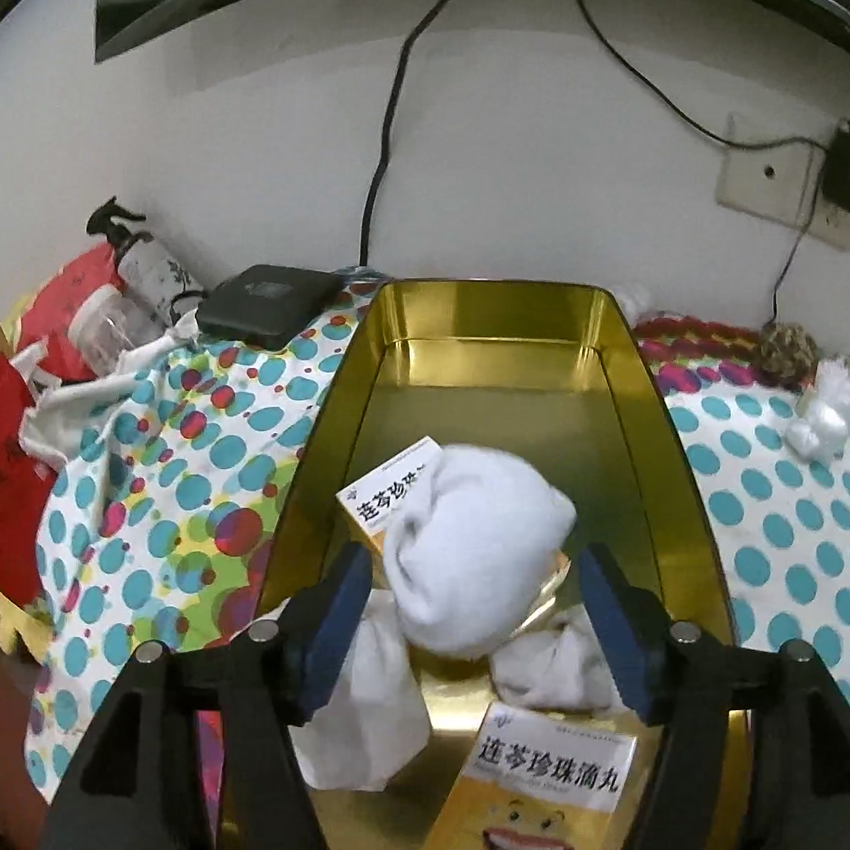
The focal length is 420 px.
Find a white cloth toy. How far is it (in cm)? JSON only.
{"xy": [474, 538], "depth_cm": 11.1}
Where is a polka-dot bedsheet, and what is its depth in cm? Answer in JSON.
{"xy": [784, 544], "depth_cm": 18.5}
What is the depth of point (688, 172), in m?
0.260
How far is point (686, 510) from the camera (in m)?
0.151
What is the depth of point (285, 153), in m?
0.283
